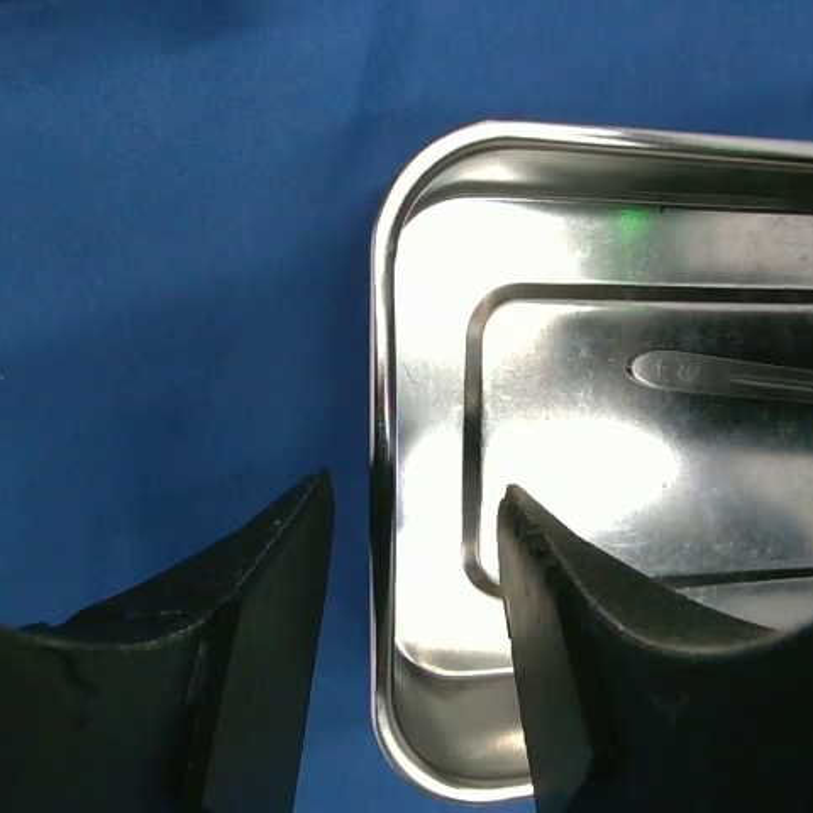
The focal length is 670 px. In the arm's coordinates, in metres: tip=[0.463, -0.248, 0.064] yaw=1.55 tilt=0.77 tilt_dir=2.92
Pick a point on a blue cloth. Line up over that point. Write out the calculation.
Blue cloth: at (139, 185)
Spot straight below the gripper: (387, 460)
Offset right in the picture ≈ -0.063 m
Offset up in the picture ≈ 0.074 m
Picture right, in the arm's axes = (cos(yaw), sin(yaw)) = (cos(1.55), sin(1.55)) = (0.021, 1.000)
Picture up, in the arm's axes = (-sin(yaw), cos(yaw)) = (-1.000, 0.021)
Move = offset right × picture right + offset up × picture up = -0.063 × (0.021, 1.000) + 0.074 × (-1.000, 0.021) = (-0.075, -0.061) m
Goal = tip + move = (0.463, -0.248) + (-0.075, -0.061) = (0.388, -0.309) m
Distance to move = √((-0.075)² + (-0.061)²) = 0.097 m
Lined up before moving (within 0.02 m)? 0.097 ≥ 0.02, so no
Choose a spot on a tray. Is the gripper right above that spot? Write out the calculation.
Tray: at (542, 253)
Spot straight below the gripper: (387, 460)
Offset right in the picture ≈ 0.045 m
Offset up in the picture ≈ 0.059 m
Picture right, in the arm's axes = (cos(yaw), sin(yaw)) = (cos(1.55), sin(1.55)) = (0.021, 1.000)
Picture up, in the arm's axes = (-sin(yaw), cos(yaw)) = (-1.000, 0.021)
Move = offset right × picture right + offset up × picture up = 0.045 × (0.021, 1.000) + 0.059 × (-1.000, 0.021) = (-0.058, 0.046) m
Goal = tip + move = (0.463, -0.248) + (-0.058, 0.046) = (0.405, -0.202) m
Distance to move = √((-0.058)² + 0.046²) = 0.074 m
Lined up (within 0.02 m)? 0.074 ≥ 0.02, so no
